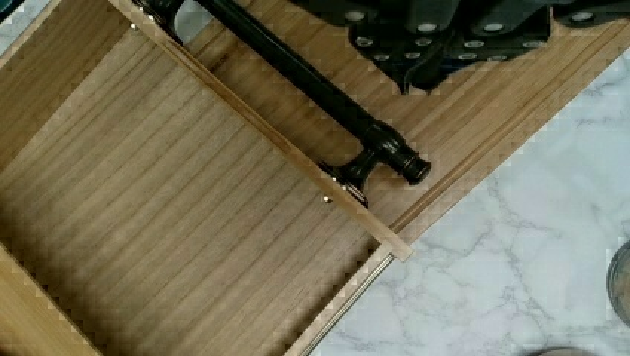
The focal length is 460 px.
How far away from the viewer does the handle near (312, 82) sit?
Answer: I'd say 37.8 centimetres.
The point at (122, 297) is how far from the point at (497, 181)?
Answer: Somewhere around 36.8 centimetres.
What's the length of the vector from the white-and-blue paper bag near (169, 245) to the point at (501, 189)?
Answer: I'd need a view that shows the white-and-blue paper bag, and this one doesn't.
